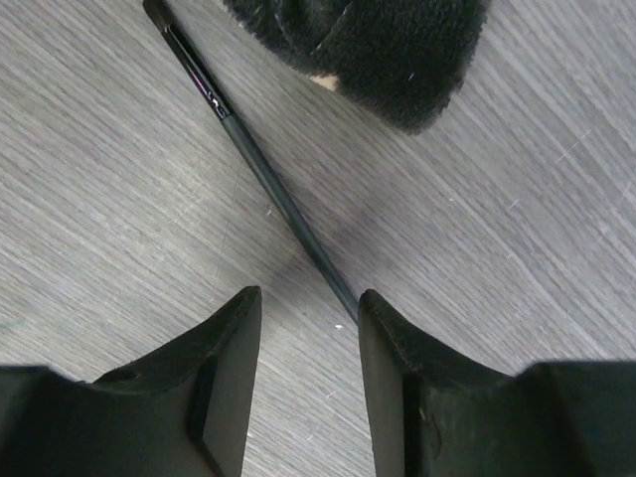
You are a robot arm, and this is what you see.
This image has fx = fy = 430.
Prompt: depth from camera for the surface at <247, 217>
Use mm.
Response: 151mm

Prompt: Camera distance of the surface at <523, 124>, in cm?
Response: 14.7cm

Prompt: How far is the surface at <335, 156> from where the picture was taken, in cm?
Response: 14.6cm

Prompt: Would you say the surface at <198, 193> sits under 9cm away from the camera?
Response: no

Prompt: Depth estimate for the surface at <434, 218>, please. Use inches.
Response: 6.2in

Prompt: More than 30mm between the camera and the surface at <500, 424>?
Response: yes

